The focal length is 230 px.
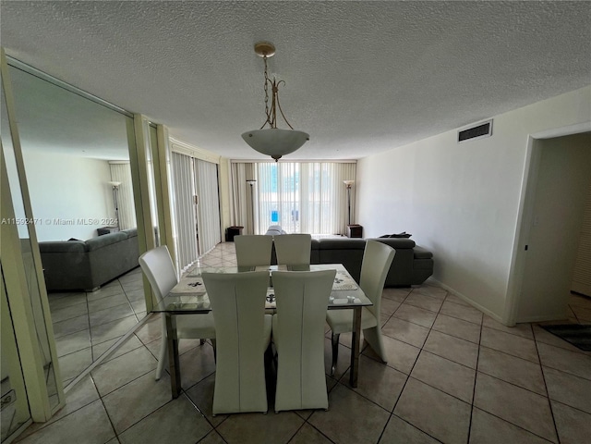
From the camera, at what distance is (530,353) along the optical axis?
2027mm

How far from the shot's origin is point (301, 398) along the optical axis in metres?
1.52

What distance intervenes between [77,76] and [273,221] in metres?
5.35

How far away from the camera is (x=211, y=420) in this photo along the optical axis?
1.47 m

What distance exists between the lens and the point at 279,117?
2.62 metres

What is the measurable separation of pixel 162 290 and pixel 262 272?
1049 millimetres

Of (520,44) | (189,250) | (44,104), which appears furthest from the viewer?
(189,250)

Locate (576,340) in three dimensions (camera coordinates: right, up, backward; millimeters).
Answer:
(2669, -1126, -2170)

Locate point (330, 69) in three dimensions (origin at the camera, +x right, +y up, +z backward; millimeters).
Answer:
(228, 1000, -1505)

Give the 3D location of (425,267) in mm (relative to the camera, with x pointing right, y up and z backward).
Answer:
(1860, -655, -3277)

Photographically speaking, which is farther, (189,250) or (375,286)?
(189,250)

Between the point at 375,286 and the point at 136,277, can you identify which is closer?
the point at 375,286

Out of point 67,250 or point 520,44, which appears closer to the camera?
point 520,44

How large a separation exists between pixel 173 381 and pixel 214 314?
74 cm

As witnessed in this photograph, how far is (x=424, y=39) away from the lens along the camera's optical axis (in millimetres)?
1194

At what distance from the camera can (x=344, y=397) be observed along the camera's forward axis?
163cm

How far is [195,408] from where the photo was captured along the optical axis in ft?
5.09

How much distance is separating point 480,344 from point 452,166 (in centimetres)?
219

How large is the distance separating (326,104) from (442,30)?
3.79ft

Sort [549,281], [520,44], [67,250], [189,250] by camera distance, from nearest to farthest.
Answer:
[520,44]
[67,250]
[549,281]
[189,250]

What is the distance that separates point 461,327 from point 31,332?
11.6 ft

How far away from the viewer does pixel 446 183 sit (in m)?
3.26

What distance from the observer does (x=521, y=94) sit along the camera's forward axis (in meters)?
1.94
